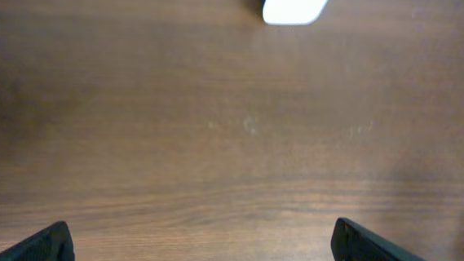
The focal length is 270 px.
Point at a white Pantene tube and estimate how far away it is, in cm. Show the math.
Position in the image: (290, 9)
Endpoints: (262, 9), (322, 9)
Size in the image = 322 - 262 = 60 px
Real size ≈ 8.8 cm
Depth = focal length * real size / size in the image = 270 * 8.8 / 60 = 39.6 cm
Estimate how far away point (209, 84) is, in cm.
34.3
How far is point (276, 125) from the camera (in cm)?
33.8
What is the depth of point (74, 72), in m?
0.322
